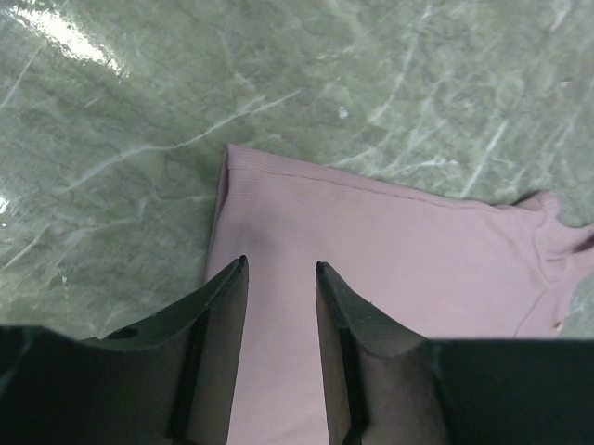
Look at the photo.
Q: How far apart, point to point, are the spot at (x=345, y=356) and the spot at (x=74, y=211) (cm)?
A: approx. 15.6 cm
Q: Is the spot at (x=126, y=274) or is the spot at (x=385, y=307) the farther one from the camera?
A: the spot at (x=385, y=307)
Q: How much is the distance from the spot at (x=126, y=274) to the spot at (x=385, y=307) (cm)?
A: approx. 20.5 cm
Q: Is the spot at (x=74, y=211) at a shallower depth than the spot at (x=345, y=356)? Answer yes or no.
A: no
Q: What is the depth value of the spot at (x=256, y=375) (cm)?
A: approx. 25.8 cm
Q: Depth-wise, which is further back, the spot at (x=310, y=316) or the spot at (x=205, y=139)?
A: the spot at (x=310, y=316)
